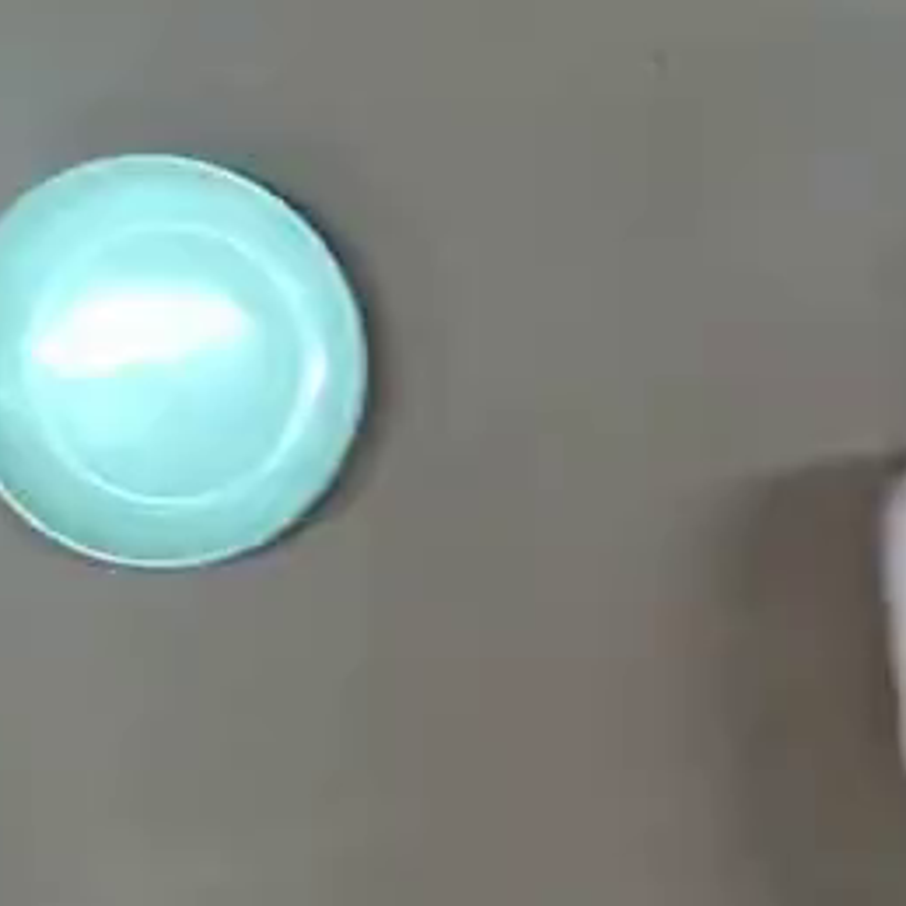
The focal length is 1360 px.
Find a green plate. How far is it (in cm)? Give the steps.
Location: (152, 323)
Edges: (6, 213), (306, 512)
Apparent span = sqrt((306 - 6)^2 + (512 - 213)^2) = 424 px
Actual span ≈ 20.5 cm
Depth = focal length * actual span / apparent span = 1360 * 20.5 / 424 = 65.8 cm
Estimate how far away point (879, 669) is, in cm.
71.2
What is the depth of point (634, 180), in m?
0.687
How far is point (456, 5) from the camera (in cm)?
67.6
